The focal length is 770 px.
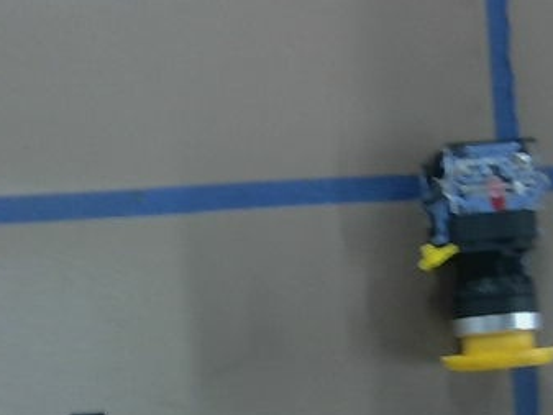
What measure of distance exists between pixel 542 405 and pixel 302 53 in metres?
0.155

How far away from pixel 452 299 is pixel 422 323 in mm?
14

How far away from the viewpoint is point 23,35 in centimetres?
27.2

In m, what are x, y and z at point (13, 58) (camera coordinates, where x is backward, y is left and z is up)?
(-0.271, 0.091, 0.052)

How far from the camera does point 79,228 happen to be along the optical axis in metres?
0.264

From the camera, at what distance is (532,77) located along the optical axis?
293 millimetres

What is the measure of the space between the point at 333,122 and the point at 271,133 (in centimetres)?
2.3

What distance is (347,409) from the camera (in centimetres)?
26.5

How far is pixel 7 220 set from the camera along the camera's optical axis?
0.262 meters

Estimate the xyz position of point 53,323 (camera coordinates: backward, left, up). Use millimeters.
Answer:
(-258, 75, -39)

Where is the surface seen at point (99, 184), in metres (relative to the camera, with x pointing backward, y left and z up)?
(-0.267, 0.061, 0.008)

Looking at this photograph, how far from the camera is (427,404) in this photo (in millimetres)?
269

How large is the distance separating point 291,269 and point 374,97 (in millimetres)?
71

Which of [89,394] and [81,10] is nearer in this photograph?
[89,394]

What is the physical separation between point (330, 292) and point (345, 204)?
3.2 centimetres

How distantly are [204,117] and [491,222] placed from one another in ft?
0.346

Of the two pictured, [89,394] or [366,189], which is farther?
[366,189]

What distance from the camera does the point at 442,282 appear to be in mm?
276

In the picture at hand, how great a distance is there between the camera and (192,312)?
264 millimetres

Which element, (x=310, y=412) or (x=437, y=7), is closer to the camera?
(x=310, y=412)

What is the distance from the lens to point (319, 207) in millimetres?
275
